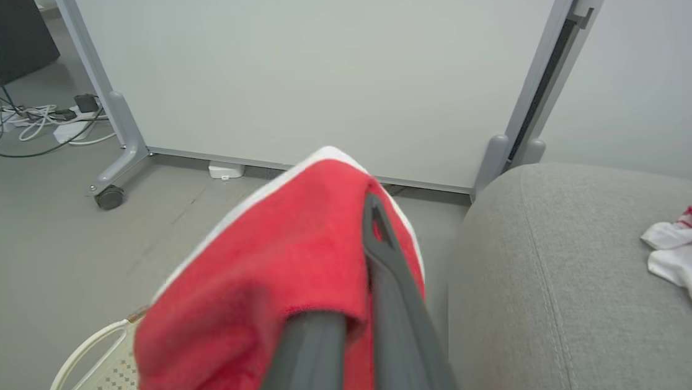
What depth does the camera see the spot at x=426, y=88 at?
Estimated at 61.0 centimetres.
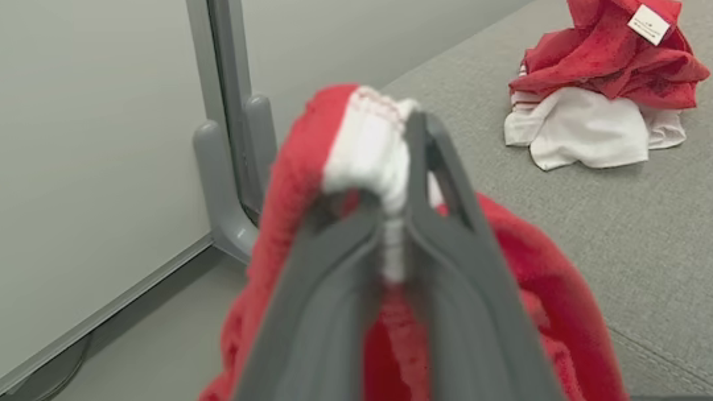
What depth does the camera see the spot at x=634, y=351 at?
Estimated at 39.7 centimetres.
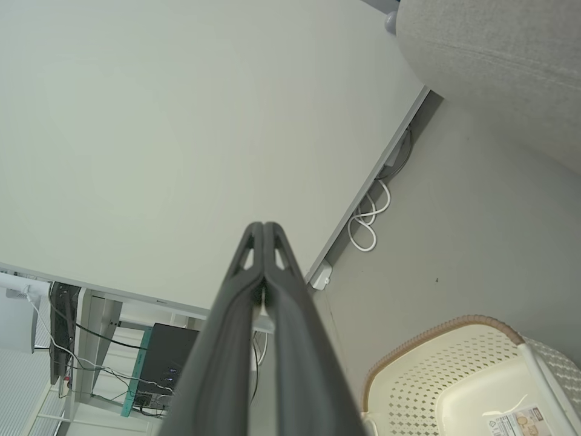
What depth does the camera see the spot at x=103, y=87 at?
Estimated at 58.4 centimetres.
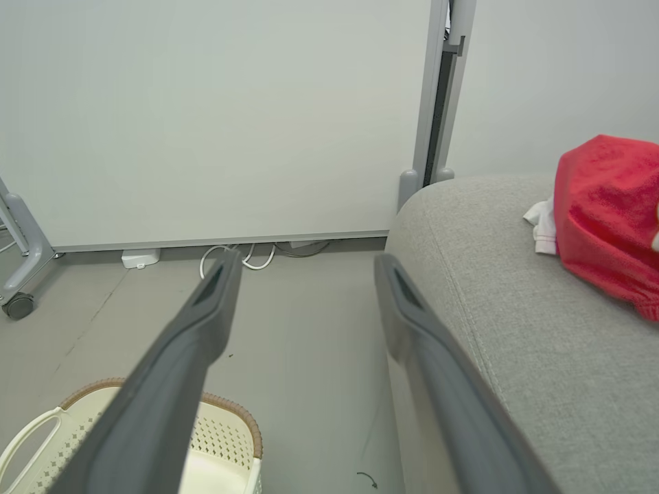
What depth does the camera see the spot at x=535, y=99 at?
Estimated at 67.0 centimetres.
